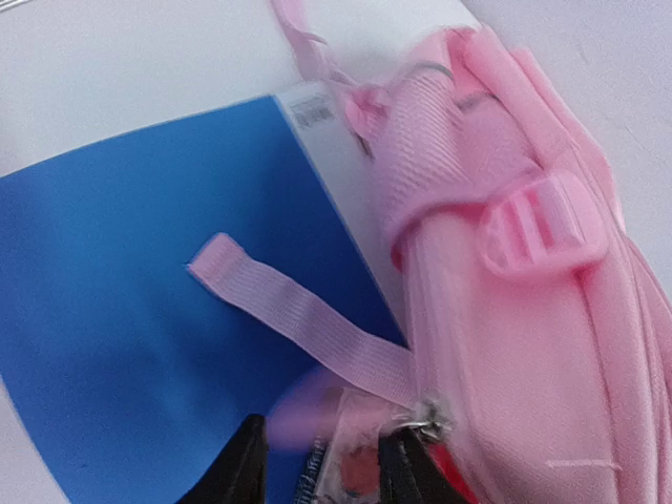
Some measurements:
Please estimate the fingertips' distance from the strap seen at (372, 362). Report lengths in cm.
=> 9.2 centimeters
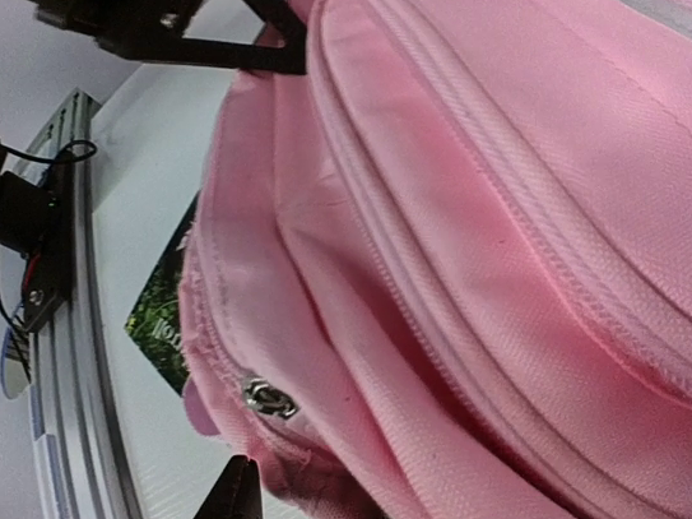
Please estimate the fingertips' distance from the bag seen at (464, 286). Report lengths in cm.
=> 5.3 centimeters
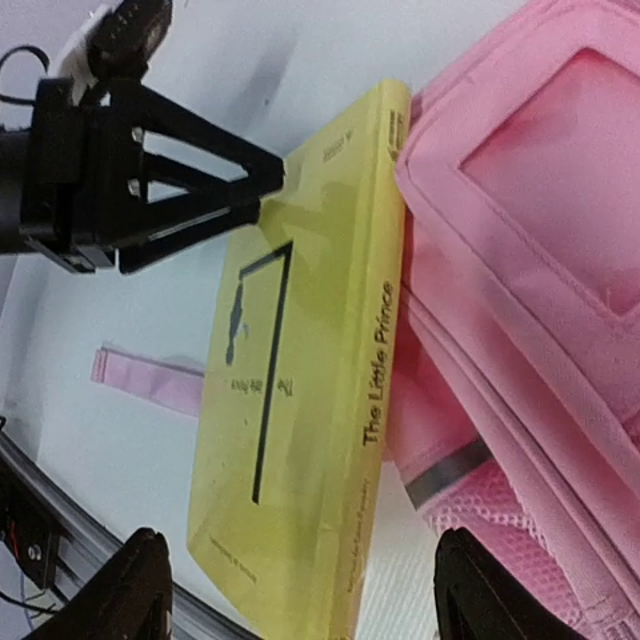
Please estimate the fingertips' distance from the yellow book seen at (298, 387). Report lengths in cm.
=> 7.6 centimeters
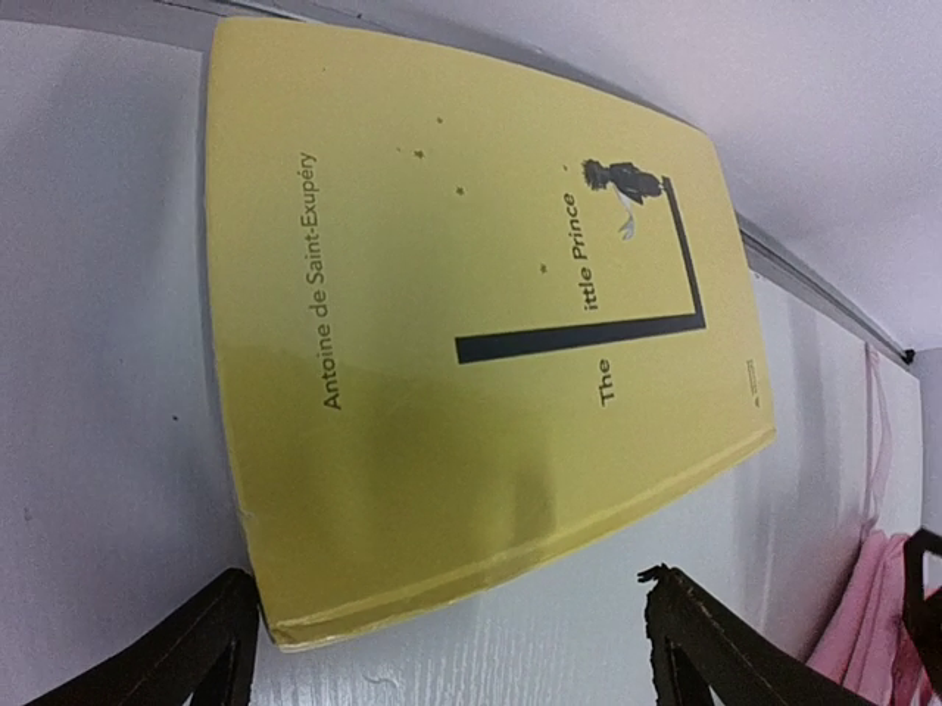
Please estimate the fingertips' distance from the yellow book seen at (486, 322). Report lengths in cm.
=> 6.4 centimeters
